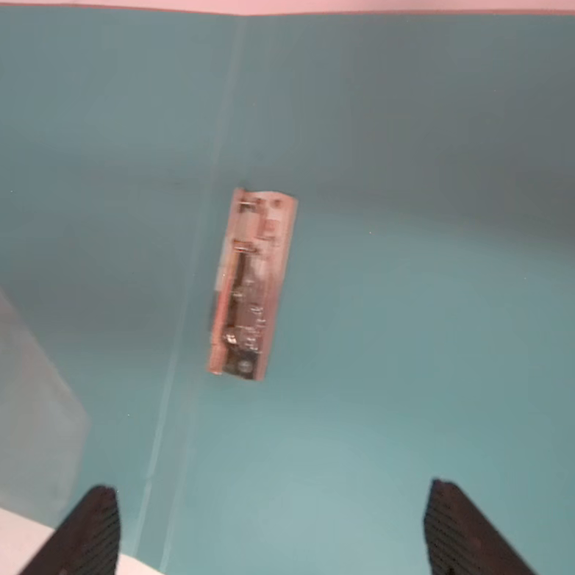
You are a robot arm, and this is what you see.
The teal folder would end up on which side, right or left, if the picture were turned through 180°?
left

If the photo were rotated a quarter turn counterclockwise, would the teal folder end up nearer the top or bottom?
top

